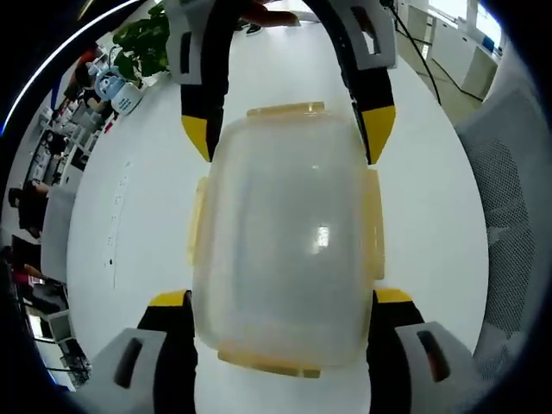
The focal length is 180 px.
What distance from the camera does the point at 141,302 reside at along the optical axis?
0.596ft

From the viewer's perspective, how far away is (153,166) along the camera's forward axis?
0.25m

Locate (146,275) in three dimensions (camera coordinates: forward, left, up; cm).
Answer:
(19.2, 18.7, -9.6)

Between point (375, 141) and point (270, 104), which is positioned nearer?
point (375, 141)

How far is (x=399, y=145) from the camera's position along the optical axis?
0.17 m

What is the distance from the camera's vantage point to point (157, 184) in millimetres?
235

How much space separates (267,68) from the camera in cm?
26.9

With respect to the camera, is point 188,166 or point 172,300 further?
point 188,166

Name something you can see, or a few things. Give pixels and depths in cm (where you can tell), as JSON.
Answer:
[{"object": "plant", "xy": [147, 38]}, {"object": "white table", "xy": [138, 216], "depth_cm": 22.8}]

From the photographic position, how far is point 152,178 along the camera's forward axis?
9.61 inches

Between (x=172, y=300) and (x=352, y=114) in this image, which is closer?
(x=172, y=300)

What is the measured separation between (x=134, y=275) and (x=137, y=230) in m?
0.07

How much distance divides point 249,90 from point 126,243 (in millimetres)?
329

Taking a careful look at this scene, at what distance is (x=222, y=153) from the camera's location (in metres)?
0.19

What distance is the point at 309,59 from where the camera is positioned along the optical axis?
0.26 m

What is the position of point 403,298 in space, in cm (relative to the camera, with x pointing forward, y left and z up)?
(7.6, -7.0, -5.2)

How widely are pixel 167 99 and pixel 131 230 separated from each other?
0.33 metres

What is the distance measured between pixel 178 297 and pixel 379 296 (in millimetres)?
113
